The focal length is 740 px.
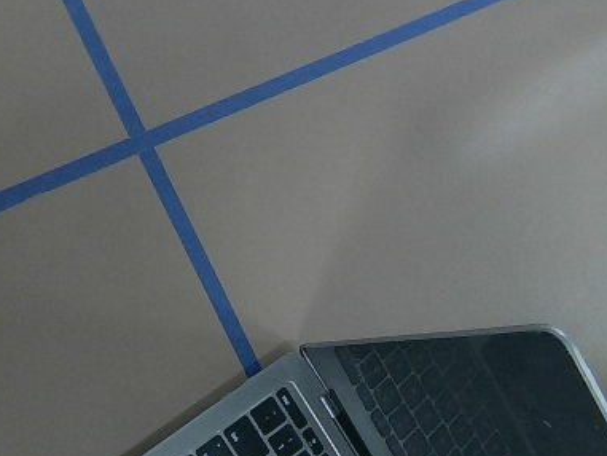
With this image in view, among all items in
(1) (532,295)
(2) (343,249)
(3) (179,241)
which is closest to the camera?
(3) (179,241)

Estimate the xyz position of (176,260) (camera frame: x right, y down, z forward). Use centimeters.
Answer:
(-7.3, 1.9, 42.4)

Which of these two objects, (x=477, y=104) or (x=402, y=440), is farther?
(x=477, y=104)

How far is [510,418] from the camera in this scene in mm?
301

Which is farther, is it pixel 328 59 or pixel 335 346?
pixel 328 59

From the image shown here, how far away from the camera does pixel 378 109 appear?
1.552ft

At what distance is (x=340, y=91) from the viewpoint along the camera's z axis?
1.531 feet

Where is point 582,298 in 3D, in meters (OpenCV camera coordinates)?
(0.191, 0.049, 0.504)

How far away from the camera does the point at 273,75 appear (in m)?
0.45

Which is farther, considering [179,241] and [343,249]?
[343,249]

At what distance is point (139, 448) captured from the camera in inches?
16.00

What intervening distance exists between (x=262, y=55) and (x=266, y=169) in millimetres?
70

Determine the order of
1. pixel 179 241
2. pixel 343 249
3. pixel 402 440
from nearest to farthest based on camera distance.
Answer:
pixel 402 440
pixel 179 241
pixel 343 249

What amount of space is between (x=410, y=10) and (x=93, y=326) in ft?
0.92

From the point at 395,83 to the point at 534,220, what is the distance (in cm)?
13.2

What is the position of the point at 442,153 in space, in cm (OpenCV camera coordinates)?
(9.0, -4.8, 48.3)

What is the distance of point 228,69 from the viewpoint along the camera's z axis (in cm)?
44.6

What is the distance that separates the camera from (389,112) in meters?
0.47

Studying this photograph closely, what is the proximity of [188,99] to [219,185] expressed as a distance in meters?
0.05

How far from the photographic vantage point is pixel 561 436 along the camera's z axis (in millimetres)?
279

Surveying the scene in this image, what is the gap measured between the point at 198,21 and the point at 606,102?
28.9 cm

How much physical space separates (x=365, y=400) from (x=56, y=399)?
169 mm

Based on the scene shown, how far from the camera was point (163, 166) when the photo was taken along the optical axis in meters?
0.43
